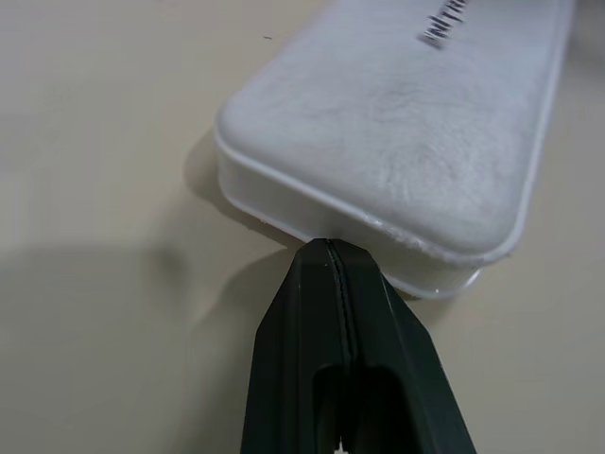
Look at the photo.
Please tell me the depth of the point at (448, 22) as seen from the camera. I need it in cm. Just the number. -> 11.9
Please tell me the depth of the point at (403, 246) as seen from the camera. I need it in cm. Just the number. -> 8.3
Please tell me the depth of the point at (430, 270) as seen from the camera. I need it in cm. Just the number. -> 8.5
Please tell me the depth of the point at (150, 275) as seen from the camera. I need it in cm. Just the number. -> 9.7
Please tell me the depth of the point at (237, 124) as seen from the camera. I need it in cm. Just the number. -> 8.8
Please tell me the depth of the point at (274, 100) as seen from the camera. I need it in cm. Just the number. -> 9.3
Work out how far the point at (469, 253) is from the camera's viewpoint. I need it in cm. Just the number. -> 7.8
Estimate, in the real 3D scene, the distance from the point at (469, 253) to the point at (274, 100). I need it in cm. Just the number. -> 5.8
